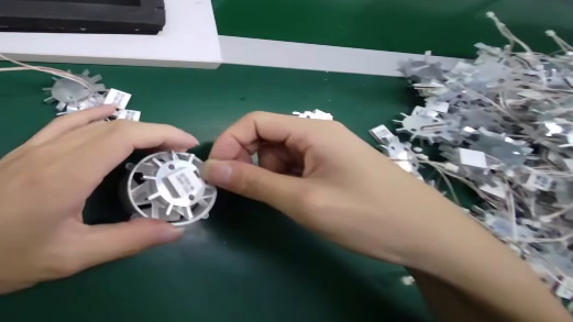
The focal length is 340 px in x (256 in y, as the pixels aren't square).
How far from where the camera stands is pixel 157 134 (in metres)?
0.155

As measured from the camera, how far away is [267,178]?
0.622 feet

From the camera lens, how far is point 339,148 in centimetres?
18.7

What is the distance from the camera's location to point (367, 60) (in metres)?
0.352

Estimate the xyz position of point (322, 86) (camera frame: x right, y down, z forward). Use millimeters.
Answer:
(35, -84, 321)

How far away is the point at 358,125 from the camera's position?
320 mm

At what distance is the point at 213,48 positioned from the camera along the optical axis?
0.838ft

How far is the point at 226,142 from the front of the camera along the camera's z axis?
0.648 ft

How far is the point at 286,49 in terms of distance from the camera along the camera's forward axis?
302 mm

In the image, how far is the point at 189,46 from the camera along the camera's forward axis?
24.5 cm
